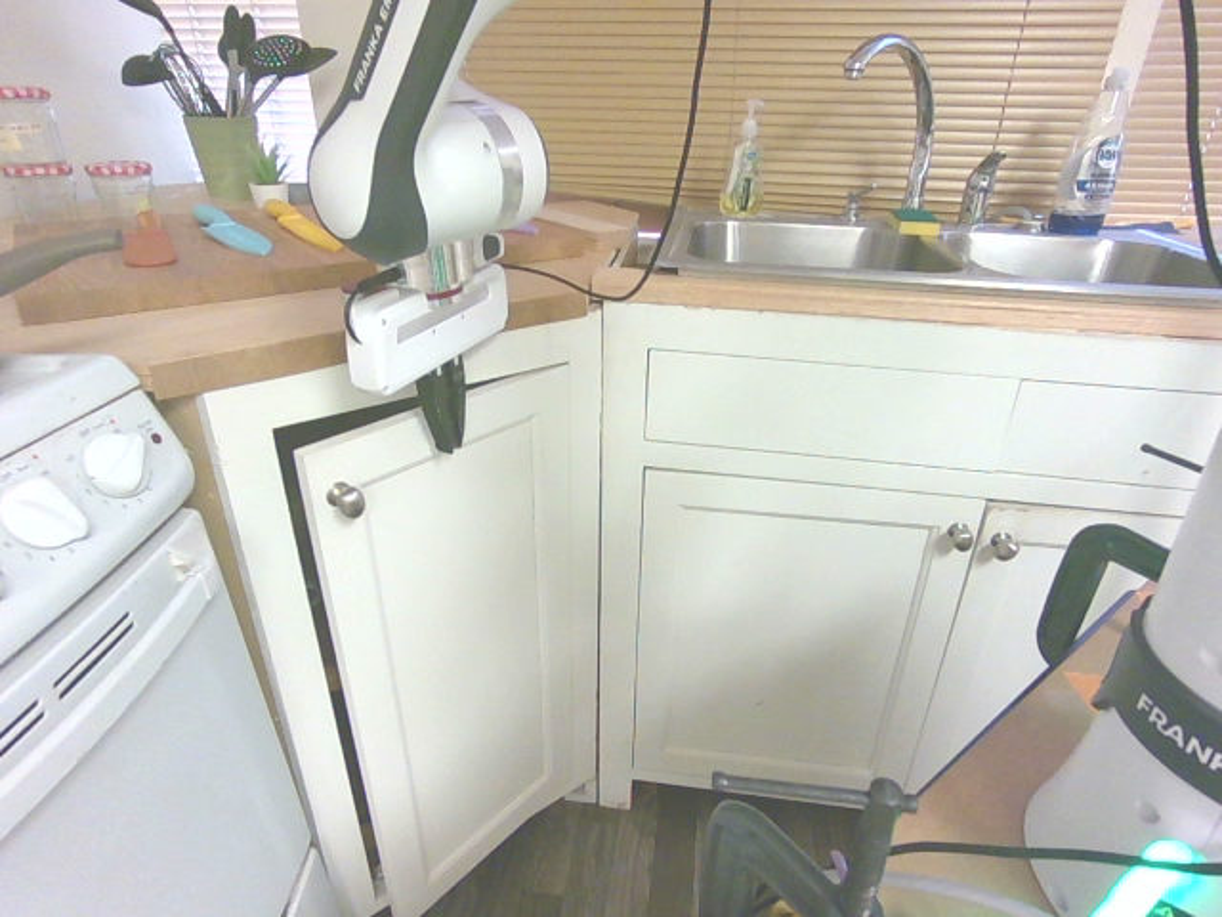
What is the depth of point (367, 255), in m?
0.513
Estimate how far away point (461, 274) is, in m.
0.647
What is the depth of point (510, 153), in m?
0.535
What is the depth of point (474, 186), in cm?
51.8
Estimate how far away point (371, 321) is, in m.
0.600
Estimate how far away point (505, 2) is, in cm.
41.0
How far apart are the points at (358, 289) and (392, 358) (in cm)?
6.3
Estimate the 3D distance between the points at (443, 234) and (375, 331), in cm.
12.2
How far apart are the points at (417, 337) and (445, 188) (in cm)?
17.8
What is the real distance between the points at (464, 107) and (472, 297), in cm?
21.0
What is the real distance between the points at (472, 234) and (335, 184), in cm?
10.6
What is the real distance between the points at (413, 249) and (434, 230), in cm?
2.0
